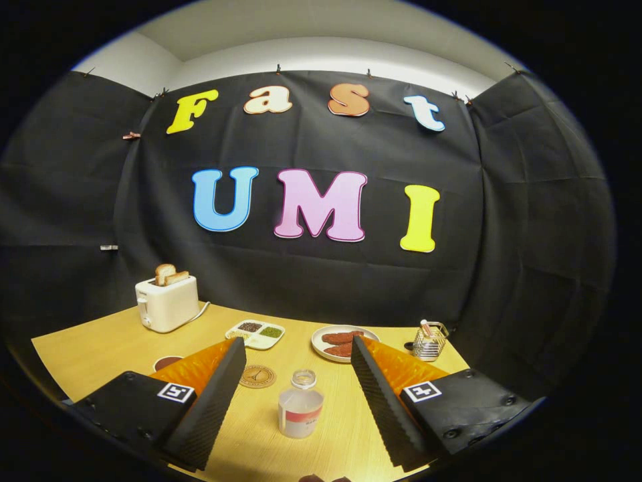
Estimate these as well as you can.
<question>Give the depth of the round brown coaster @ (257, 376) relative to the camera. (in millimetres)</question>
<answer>370</answer>
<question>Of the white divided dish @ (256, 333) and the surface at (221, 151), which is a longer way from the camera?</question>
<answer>surface at (221, 151)</answer>
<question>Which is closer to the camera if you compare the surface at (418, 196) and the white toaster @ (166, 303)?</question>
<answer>white toaster @ (166, 303)</answer>
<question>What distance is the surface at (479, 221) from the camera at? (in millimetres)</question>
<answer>796</answer>
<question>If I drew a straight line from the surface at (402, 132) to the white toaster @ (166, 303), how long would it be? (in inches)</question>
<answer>45.4</answer>
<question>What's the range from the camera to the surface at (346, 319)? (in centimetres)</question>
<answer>81.9</answer>
